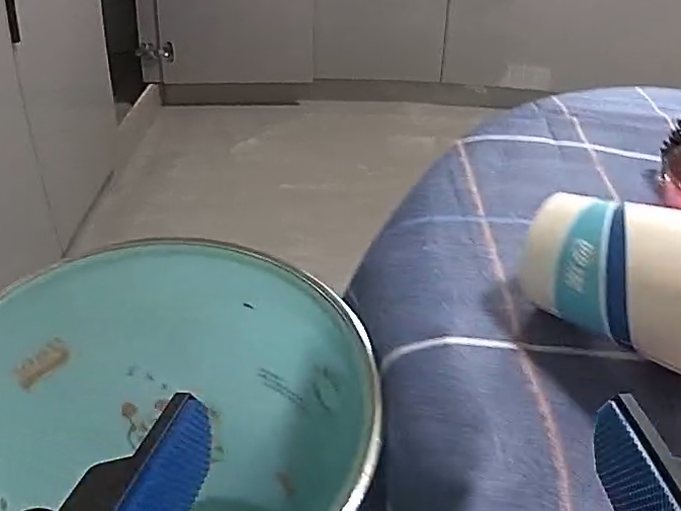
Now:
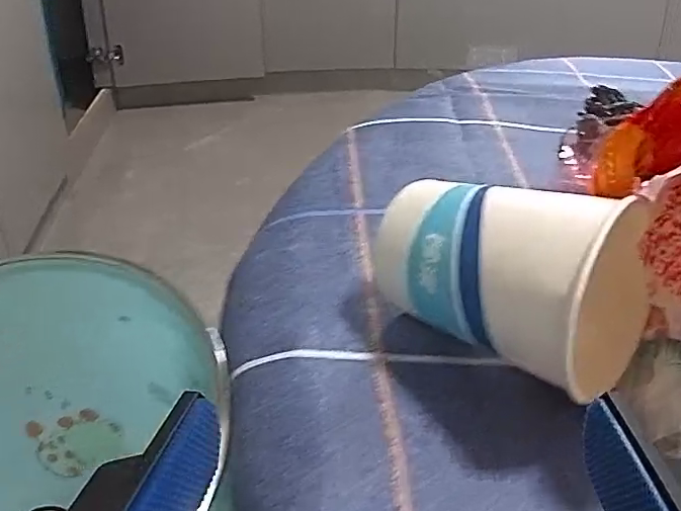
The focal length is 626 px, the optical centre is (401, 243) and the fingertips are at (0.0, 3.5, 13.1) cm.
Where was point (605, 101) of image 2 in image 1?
out of view
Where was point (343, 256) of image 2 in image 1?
[476, 258]
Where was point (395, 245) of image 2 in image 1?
[544, 249]
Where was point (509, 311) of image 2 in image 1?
[648, 309]
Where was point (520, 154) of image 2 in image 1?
[612, 176]
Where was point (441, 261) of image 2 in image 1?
[590, 264]
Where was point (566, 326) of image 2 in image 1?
out of view
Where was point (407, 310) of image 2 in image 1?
[546, 306]
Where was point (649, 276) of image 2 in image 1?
out of view
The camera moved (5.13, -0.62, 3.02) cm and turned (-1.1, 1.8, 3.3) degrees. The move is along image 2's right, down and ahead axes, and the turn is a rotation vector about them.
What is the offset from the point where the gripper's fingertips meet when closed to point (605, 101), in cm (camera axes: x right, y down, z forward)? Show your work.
Match in image 1: out of view, so can't triangulate
Estimated depth ≈ 33.9 cm
Right of the camera ≈ 11.7 cm
Down from the camera ≈ -8.1 cm
Offset = (right, down, depth) − fingertips = (11.7, -8.1, 33.9) − (0.0, 3.5, 13.1) = (11.7, -11.6, 20.8) cm
Between the fingers? no
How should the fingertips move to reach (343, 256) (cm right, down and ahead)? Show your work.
Match in image 1: (476, 258)
Lens distortion: small
With the camera's turn undone = (476, 258) rotated by (1.1, -1.8, -3.3) degrees = (457, 242)
Disparity in x = 457 − 343 = 114 px
Pixels from centre = 457 − 401 = 56 px
Depth = (focal length × move right − pixels from centre × move ahead) ÷ disparity = (626 × 5.13 − 56 × 3.02) ÷ 114 = (3211.38 − 169.12) ÷ 114 = 3042.26 ÷ 114 = 26.7 cm
Right of the camera = (x − centre x) × depth ÷ focal length = (343 − 401) × 26.7 ÷ 626 = -2.5 cm
Down from the camera = (y − centre y) × depth ÷ focal length = (256 − 243) × 26.7 ÷ 626 = 0.6 cm
Offset = (right, down, depth) − fingertips = (-2.5, 0.6, 26.7) − (0.0, 3.5, 13.1) = (-2.5, -2.9, 13.6) cm
Between the fingers? no
